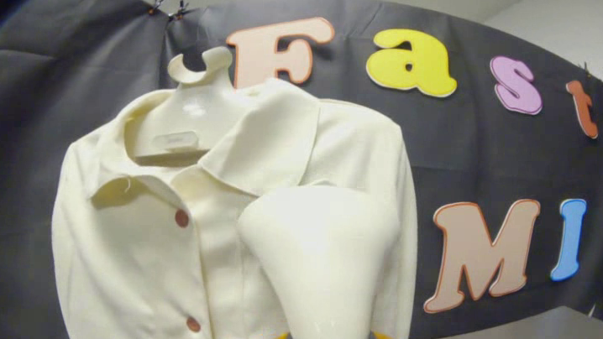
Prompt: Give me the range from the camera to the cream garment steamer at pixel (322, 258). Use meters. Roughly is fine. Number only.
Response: 0.13

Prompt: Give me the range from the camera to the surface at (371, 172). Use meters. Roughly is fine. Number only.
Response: 0.22

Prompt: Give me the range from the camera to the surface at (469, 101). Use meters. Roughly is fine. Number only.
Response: 0.60

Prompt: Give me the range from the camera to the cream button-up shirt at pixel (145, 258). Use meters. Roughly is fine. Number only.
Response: 0.19

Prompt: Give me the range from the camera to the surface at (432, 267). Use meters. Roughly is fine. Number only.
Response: 0.53

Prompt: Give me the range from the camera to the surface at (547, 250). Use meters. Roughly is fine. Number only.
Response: 0.50

